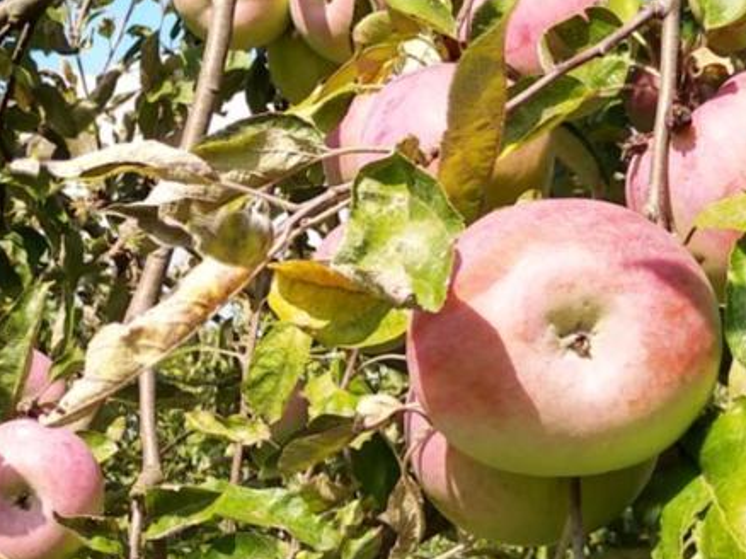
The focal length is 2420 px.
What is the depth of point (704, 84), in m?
0.685
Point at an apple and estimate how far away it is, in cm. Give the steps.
Position in the image: (566, 340)
Opposite edges: (413, 379), (716, 302)
Size in the image = sqrt((716 - 413)**2 + (379 - 302)**2) = 313 px
Actual size ~ 7.8 cm
Distance from the camera = focal length * actual size / size in the image = 2420 * 7.8 / 313 = 60.3 cm
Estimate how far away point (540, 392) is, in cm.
59.8
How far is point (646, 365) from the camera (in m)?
0.595
